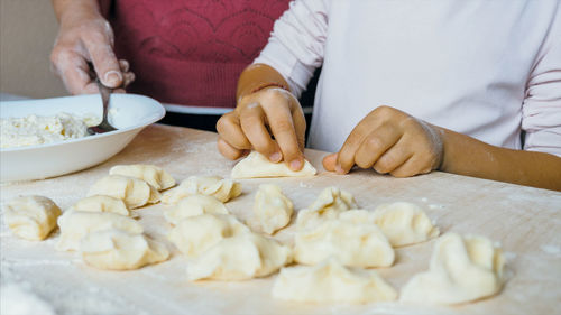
Which of these two is further from the camera: the metal spoon, the dough at pixel x=331, y=284?
(1) the dough
(2) the metal spoon
(2) the metal spoon
Longest side of the dough at pixel x=331, y=284 — how long?
(1) 8.9 centimeters
(2) 4.4 centimeters
(3) 2.2 centimeters
(1) 8.9 centimeters
Please compute the straight-line distance between the metal spoon at pixel x=106, y=109 and the dough at pixel x=331, y=284.
(1) 22.2 centimeters
(2) 44.6 centimeters
(2) 44.6 centimeters
